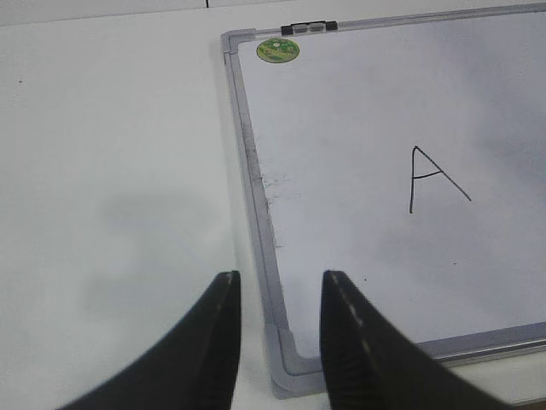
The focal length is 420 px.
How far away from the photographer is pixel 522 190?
0.392m

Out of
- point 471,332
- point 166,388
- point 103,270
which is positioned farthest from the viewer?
point 103,270

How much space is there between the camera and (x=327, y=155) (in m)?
0.426

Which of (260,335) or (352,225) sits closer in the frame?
(260,335)

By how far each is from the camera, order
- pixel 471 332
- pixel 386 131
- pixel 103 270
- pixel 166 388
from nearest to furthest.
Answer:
pixel 166 388 → pixel 471 332 → pixel 103 270 → pixel 386 131

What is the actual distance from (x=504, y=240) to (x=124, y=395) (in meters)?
0.368

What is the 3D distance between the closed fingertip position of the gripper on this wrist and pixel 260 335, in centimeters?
21.0

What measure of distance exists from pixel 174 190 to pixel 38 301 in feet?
0.478

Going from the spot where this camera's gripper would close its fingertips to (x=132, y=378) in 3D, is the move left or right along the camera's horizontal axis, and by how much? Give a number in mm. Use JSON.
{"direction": "left", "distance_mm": 26}

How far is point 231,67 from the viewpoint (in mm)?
525

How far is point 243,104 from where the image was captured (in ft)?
1.574

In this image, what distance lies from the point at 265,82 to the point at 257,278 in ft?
0.839

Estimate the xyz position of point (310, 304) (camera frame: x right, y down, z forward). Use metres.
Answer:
(0.029, 0.088, 0.326)

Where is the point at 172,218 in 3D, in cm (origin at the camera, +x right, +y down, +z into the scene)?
(-9.3, 2.5, 38.8)

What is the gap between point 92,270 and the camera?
0.356m

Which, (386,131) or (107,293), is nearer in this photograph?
(107,293)

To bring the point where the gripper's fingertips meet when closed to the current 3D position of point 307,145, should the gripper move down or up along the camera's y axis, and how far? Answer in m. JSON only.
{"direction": "up", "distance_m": 0.082}

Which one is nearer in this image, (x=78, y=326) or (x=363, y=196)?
(x=78, y=326)

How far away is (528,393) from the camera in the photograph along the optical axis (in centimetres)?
29.0

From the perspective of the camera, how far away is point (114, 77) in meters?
0.525

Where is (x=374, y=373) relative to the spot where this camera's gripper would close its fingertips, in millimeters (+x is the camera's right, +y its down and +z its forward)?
(14, -5, -49)

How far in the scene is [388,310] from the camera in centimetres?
32.1

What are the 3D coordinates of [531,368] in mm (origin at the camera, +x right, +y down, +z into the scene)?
(183, 126, 300)

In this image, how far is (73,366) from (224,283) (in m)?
0.262

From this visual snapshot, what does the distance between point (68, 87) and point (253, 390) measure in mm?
416

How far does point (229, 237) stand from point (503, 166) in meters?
0.273

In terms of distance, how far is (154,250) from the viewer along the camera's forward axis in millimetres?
367
